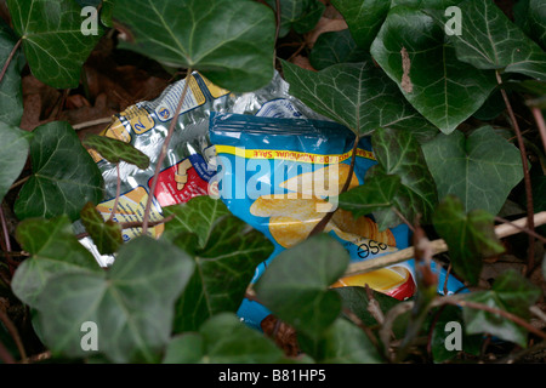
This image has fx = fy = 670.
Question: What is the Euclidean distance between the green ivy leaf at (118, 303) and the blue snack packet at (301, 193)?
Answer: around 20.1cm

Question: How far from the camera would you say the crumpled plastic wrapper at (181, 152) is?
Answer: around 52.8cm

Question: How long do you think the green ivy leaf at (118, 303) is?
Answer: around 8.0cm

